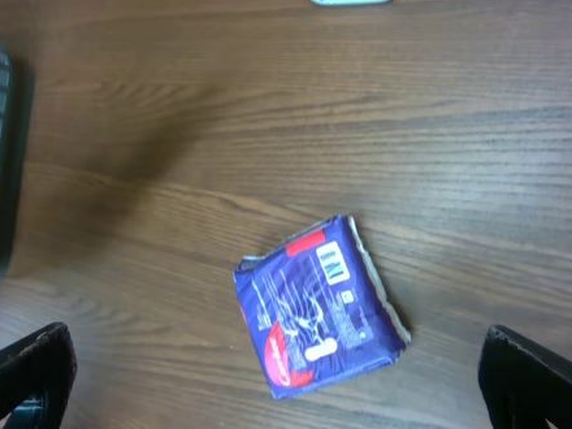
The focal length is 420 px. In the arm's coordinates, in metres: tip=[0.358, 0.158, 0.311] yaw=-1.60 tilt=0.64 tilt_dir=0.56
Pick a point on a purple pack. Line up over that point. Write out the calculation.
Purple pack: at (328, 333)
Where the gripper would land: (408, 259)
Error right in the image ≈ -0.060 m
Error up in the image ≈ -0.059 m
Image right, in the arm's axes = (cos(yaw), sin(yaw)) = (cos(-1.60), sin(-1.60)) = (-0.029, -1.000)
Image up, in the arm's axes = (-sin(yaw), cos(yaw)) = (1.000, -0.029)
Move = error right * image right + error up * image up = -0.060 * (-0.029, -1.000) + (-0.059) * (1.000, -0.029) = (-0.057, 0.062) m
Goal = tip + move = (0.358, 0.158) + (-0.057, 0.062) = (0.301, 0.220) m
Length of the move = sqrt((-0.057)^2 + 0.062^2) = 0.084 m
Lined up to begin with (within 0.02 m)? 0.084 >= 0.02, so no
